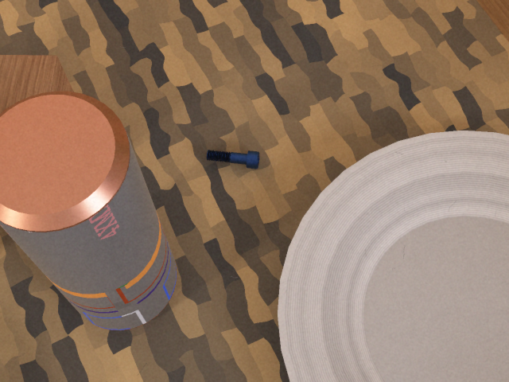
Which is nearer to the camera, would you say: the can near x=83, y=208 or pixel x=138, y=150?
The can near x=83, y=208
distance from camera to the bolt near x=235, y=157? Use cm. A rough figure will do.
Approx. 38 cm
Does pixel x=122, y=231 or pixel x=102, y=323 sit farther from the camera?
Pixel x=102, y=323
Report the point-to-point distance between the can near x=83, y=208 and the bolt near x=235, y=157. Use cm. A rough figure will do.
Approx. 16 cm
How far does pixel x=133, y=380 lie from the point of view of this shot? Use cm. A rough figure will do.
Approx. 34 cm
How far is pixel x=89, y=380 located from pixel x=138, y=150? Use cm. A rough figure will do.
Approx. 12 cm
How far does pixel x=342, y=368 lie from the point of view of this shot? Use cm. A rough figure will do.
Approx. 33 cm
